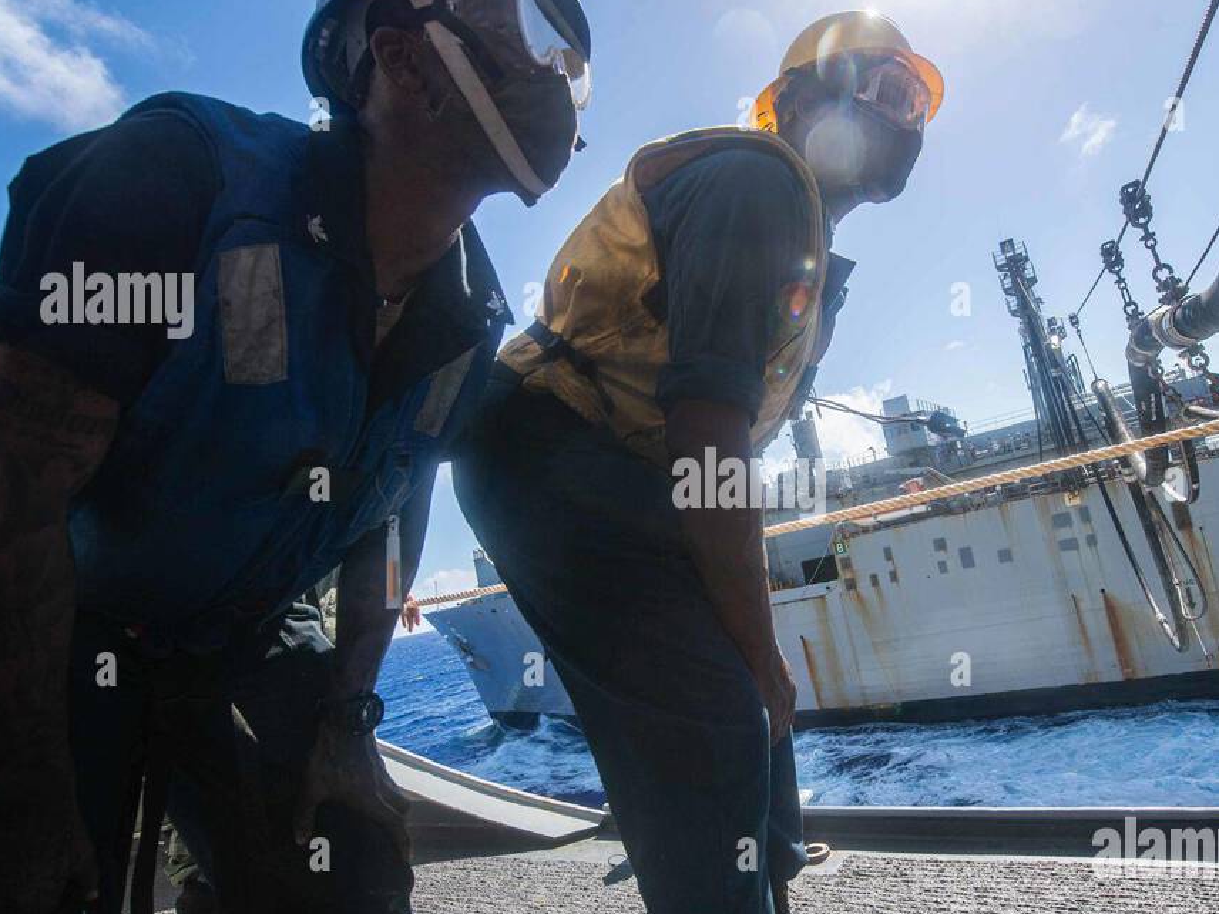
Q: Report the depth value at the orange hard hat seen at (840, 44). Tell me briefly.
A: Maybe 134.1 centimeters.
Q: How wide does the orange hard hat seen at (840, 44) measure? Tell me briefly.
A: Probably around 25.6 centimeters.
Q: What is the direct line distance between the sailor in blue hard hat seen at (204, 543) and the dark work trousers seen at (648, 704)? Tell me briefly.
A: My estimate is 47.5 centimeters.
